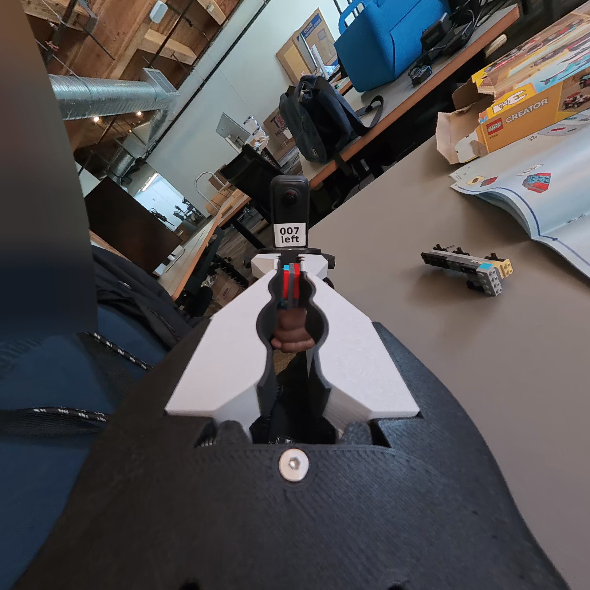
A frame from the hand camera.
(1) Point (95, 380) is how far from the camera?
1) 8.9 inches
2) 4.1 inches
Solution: 1
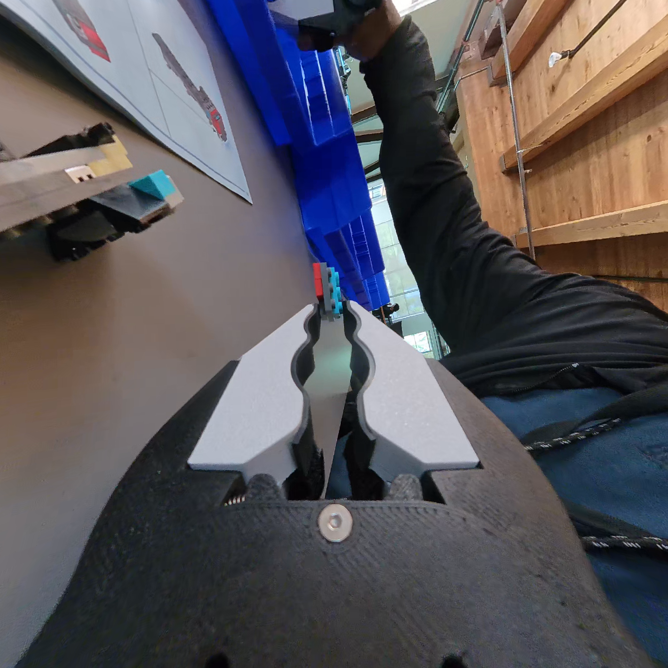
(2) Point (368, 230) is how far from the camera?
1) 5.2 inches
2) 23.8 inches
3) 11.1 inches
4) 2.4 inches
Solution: 2
